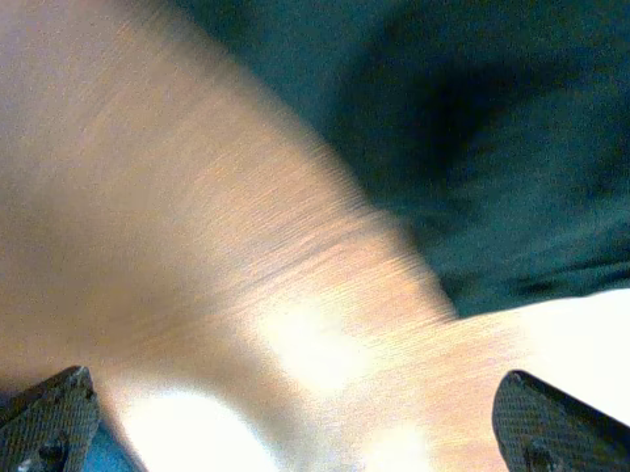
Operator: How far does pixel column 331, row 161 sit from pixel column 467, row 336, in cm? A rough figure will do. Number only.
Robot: 16
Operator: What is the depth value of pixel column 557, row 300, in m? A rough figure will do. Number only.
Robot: 0.28
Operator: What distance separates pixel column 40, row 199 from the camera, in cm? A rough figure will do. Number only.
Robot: 36
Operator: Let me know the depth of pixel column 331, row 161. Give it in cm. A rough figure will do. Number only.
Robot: 28
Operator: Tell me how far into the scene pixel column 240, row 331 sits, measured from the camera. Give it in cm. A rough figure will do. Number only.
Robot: 36
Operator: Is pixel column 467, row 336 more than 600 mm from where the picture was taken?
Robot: no
